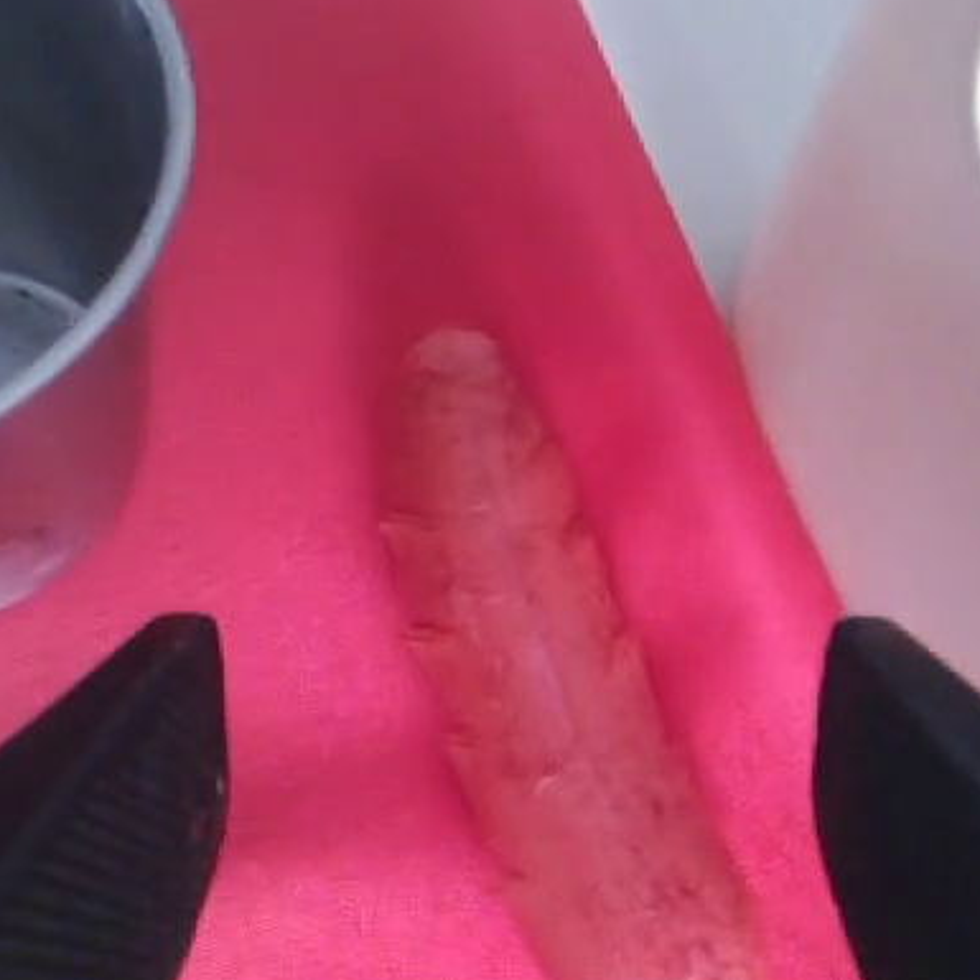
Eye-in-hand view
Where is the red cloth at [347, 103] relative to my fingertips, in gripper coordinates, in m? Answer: left 0.029 m / up 0.039 m / forward 0.116 m
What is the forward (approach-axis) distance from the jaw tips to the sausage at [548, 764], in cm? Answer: 3.2 cm
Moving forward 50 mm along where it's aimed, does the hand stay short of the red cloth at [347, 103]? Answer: yep
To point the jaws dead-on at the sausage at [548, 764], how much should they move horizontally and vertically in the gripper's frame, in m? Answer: right 0.003 m / down 0.032 m
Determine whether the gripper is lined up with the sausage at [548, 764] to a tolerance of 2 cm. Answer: nope
